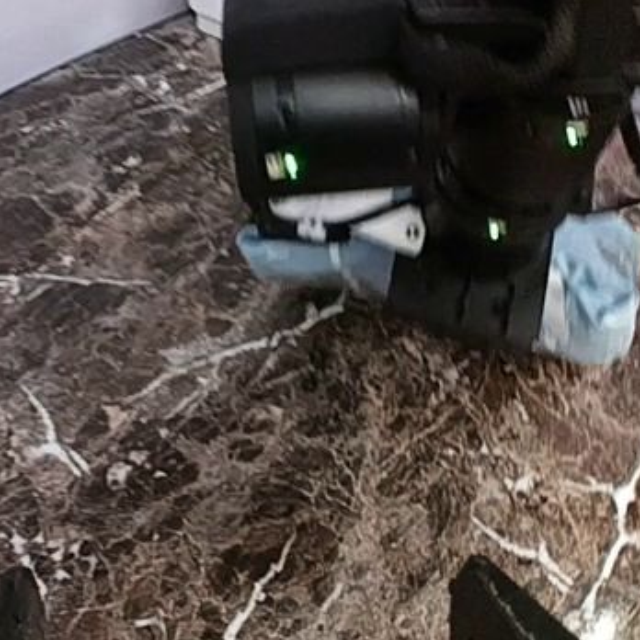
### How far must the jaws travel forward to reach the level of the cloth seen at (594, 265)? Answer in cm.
Something like 17.6 cm.

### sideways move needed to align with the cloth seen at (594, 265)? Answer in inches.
Should be 6.5 in right.

